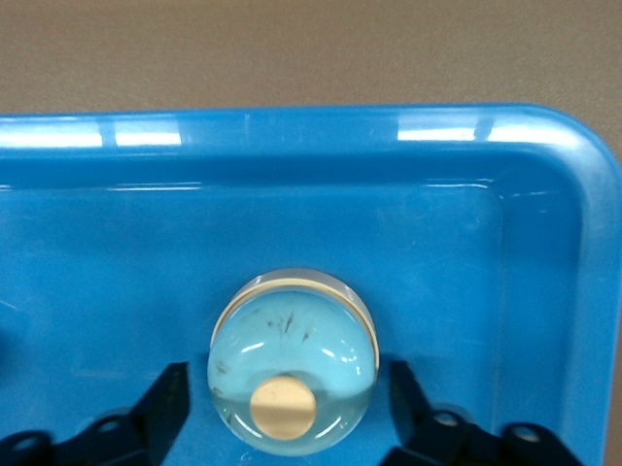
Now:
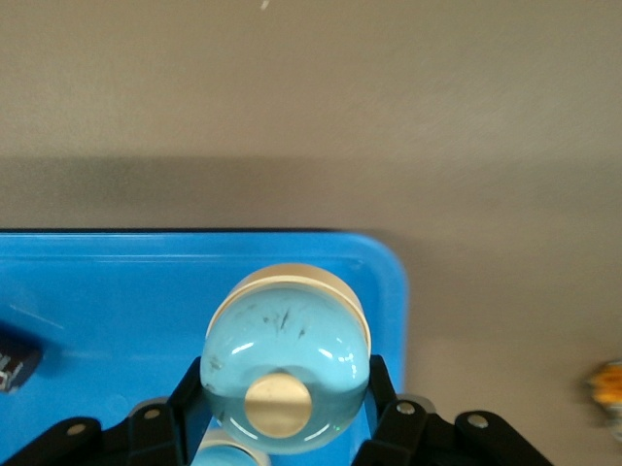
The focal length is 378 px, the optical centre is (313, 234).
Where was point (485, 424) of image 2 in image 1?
on the gripper
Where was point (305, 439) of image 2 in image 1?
moved
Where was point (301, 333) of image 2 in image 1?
moved
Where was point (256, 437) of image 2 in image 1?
moved
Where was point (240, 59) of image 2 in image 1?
out of view
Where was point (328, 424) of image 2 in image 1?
moved
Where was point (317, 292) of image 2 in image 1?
moved
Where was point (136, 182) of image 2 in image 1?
[129, 54]
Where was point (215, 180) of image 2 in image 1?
[259, 46]
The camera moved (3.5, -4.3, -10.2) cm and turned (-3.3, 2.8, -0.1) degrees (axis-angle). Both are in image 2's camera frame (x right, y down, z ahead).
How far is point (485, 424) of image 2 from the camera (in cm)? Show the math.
In image 1: it moves with the camera, so can't triangulate
Depth by eye ≈ 10.0 cm
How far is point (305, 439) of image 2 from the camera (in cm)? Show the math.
In image 1: it moved, so can't triangulate
Depth by eye ≈ 11.6 cm
